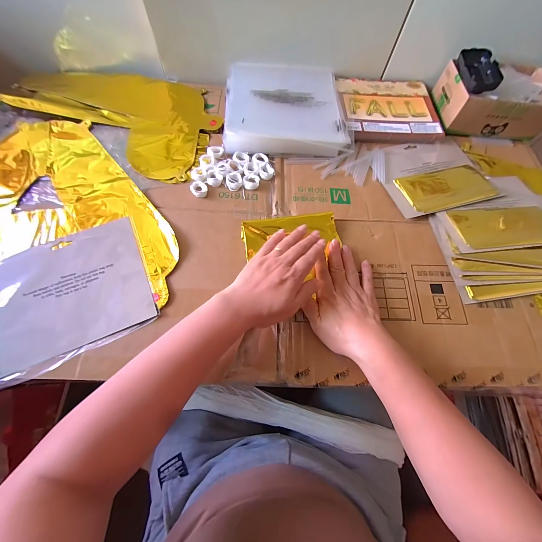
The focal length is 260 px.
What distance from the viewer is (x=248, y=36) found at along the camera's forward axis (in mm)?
601

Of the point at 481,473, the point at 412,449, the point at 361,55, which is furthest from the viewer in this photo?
the point at 361,55

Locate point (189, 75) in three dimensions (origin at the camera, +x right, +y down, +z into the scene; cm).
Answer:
(-18.1, -43.4, 57.2)

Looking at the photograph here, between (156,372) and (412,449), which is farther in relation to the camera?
(412,449)

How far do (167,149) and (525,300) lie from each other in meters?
0.623

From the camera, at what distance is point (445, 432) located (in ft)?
0.801

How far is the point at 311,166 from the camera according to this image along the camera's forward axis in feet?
1.523

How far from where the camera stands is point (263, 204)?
424 millimetres

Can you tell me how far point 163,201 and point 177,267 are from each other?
123 millimetres

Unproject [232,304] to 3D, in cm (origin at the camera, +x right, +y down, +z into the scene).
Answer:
(-4.2, 3.7, 28.3)

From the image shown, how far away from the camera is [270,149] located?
0.458 m

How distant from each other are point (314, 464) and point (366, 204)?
410 millimetres

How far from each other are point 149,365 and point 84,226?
0.885 feet

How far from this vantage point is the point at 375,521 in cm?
34.9

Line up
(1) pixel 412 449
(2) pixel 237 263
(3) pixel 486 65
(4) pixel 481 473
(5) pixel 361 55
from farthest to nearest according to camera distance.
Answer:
(5) pixel 361 55
(3) pixel 486 65
(2) pixel 237 263
(1) pixel 412 449
(4) pixel 481 473

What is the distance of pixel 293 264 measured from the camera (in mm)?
316

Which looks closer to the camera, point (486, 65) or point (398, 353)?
point (398, 353)

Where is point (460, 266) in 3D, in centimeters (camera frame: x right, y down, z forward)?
(27.8, -0.6, 37.8)

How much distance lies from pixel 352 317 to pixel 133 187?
391 millimetres

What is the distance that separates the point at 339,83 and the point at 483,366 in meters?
0.573

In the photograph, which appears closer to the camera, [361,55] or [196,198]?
[196,198]

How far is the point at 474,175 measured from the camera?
1.522 feet

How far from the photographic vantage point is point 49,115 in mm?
481
